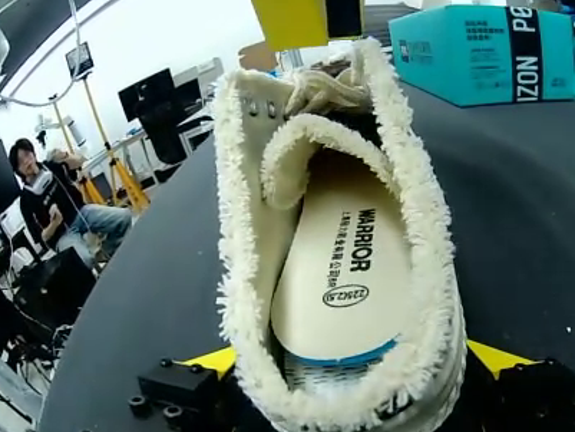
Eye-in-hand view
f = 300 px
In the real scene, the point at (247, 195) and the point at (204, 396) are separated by 6.5 centimetres, point to point.
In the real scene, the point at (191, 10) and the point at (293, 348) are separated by 373.4 centimetres, point to point.
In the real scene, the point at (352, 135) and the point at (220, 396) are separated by 9.5 centimetres, point to point.
